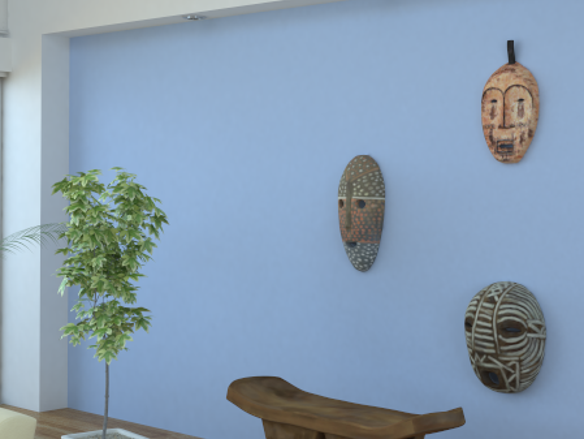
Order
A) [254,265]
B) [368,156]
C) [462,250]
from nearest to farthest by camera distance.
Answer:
[462,250] → [368,156] → [254,265]

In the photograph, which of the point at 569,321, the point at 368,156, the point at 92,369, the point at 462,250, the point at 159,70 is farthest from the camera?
the point at 92,369

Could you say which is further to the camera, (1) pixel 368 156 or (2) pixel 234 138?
(2) pixel 234 138

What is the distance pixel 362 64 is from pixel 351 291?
1.05 m

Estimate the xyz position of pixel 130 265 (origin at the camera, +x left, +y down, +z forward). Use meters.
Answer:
(0.68, 0.19, 4.89)

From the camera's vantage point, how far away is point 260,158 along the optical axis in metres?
5.78

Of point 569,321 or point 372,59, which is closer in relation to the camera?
point 569,321

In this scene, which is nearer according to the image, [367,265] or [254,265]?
[367,265]

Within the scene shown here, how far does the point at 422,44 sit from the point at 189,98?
5.02ft

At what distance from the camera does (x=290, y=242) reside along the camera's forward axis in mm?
5651

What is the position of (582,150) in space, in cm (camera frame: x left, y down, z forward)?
(-115, -27, 458)

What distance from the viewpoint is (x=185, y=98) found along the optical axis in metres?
6.15

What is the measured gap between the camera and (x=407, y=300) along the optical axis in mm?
5177

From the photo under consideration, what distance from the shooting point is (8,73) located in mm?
6915

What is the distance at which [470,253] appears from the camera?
4.95m

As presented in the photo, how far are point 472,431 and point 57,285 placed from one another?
290 centimetres

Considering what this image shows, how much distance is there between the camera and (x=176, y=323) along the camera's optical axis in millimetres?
6225

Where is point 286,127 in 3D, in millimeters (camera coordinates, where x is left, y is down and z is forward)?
(26, -454, 5658)

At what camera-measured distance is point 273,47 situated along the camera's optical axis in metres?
5.71

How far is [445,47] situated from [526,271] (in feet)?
3.40

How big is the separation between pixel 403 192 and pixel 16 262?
2.77 m

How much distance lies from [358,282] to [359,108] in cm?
80

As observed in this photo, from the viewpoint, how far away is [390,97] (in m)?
5.22
